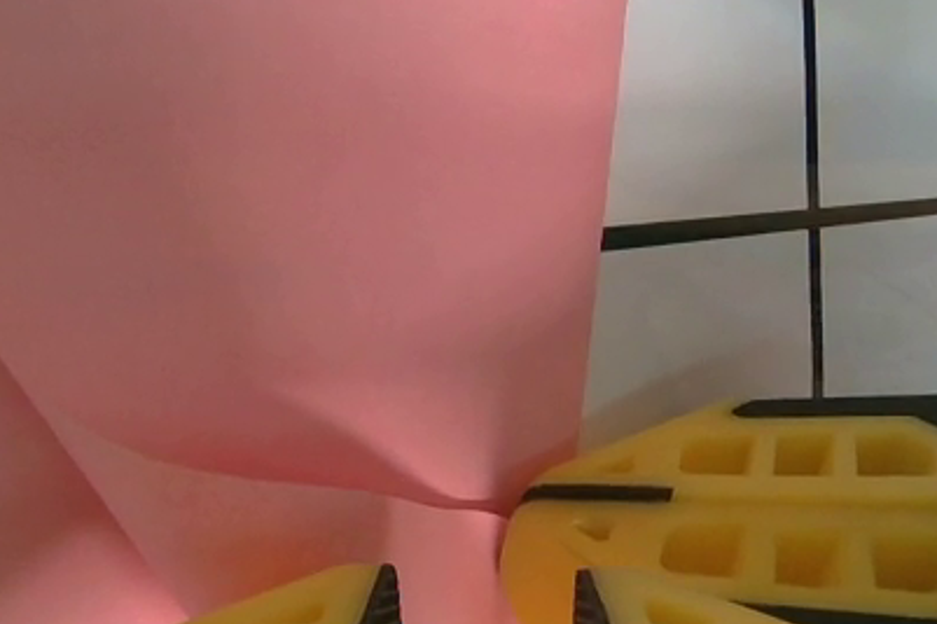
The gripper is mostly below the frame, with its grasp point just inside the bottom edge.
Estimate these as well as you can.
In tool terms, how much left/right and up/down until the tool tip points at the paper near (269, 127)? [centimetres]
Correction is 2.7 cm to the left and 3.7 cm up.
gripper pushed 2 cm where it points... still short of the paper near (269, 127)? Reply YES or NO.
YES.
